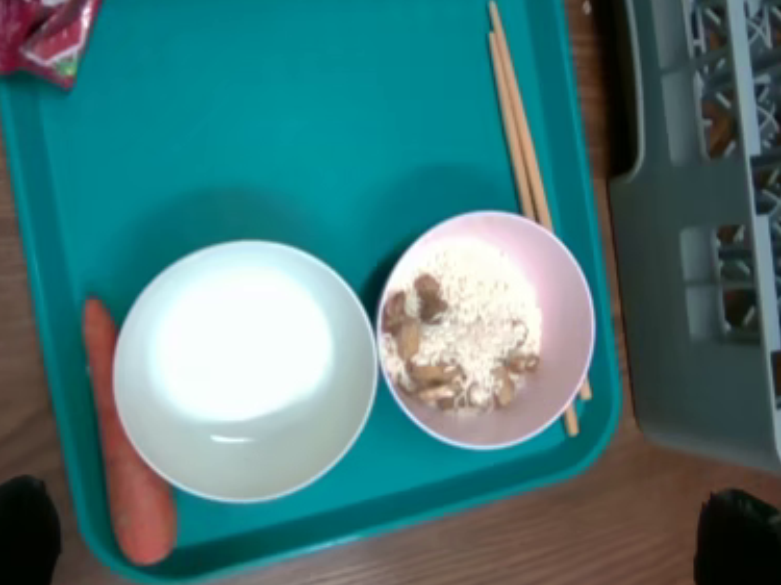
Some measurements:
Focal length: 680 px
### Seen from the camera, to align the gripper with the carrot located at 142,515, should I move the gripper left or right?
left

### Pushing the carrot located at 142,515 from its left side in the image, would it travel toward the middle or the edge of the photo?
the middle

